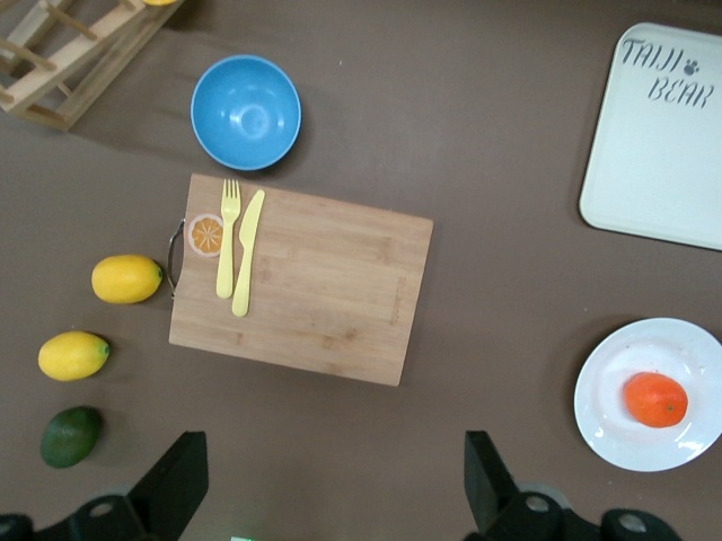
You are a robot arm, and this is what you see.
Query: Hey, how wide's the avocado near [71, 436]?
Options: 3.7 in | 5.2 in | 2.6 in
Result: 2.6 in
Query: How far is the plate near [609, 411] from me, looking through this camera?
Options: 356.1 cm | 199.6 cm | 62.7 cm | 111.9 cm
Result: 62.7 cm
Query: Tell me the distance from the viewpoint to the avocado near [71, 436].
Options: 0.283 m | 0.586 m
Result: 0.586 m
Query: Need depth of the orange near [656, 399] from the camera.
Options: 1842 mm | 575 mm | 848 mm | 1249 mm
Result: 575 mm
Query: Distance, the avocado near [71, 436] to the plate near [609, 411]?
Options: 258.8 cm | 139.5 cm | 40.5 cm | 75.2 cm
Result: 75.2 cm
